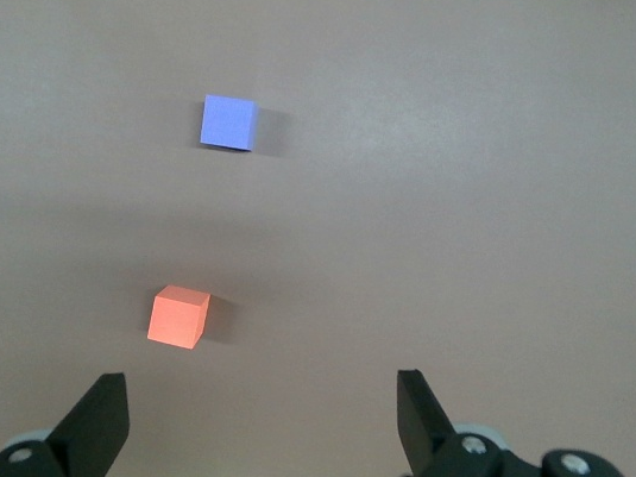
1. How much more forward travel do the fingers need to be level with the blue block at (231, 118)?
The blue block at (231, 118) is 420 mm ahead.
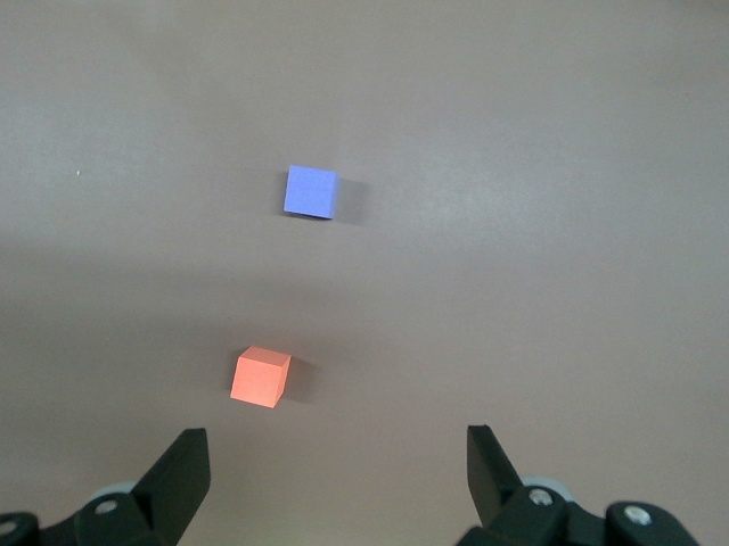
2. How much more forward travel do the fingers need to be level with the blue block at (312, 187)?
The blue block at (312, 187) is 422 mm ahead.
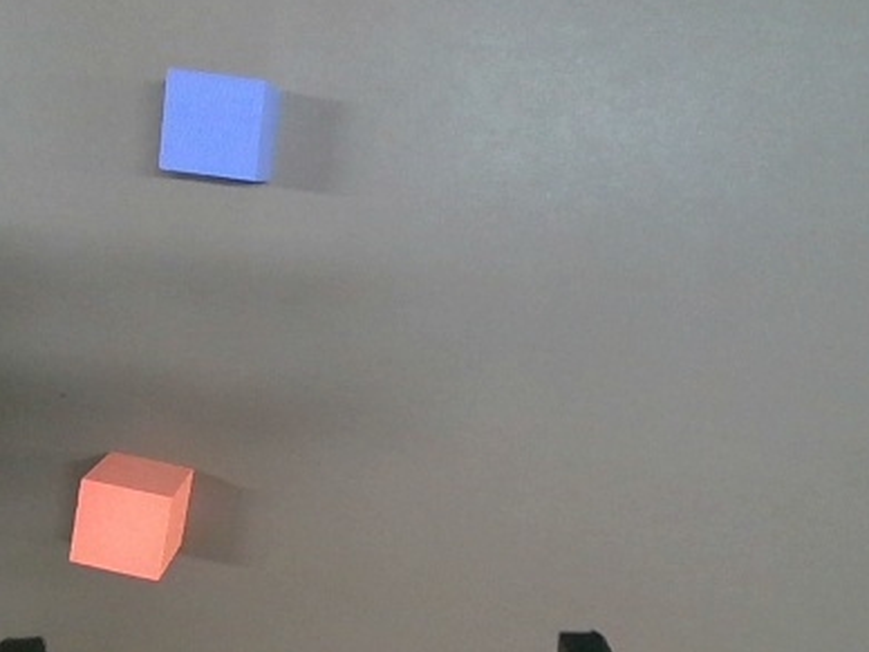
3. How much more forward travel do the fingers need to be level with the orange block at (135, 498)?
The orange block at (135, 498) is 395 mm ahead.
